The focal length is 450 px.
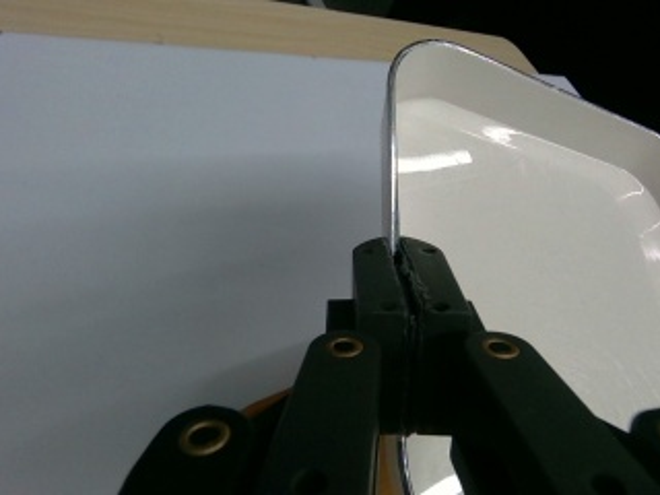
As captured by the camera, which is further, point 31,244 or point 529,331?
point 31,244

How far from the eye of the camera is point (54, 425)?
0.172 meters

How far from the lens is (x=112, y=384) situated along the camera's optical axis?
7.34 inches

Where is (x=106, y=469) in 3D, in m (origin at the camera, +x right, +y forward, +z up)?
(-0.084, 0.172, -0.083)

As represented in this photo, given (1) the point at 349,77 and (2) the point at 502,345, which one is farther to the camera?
(1) the point at 349,77

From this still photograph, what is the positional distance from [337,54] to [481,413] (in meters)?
0.401

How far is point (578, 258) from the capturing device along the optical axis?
15.9 cm

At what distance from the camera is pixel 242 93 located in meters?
0.301

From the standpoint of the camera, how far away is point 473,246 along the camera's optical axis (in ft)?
0.460

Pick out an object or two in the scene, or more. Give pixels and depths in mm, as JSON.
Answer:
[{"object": "dish", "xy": [545, 256], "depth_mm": 154}]

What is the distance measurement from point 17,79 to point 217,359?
0.178 metres

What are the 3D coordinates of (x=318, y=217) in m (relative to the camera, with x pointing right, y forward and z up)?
(-0.007, 0.275, 0.018)

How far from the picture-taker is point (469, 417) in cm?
6.8

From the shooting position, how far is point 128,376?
0.190 metres

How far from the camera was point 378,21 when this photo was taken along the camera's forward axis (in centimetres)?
47.2

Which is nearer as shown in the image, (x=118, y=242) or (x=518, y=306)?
(x=518, y=306)

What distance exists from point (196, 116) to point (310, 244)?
10.4 centimetres

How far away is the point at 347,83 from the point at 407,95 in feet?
0.692
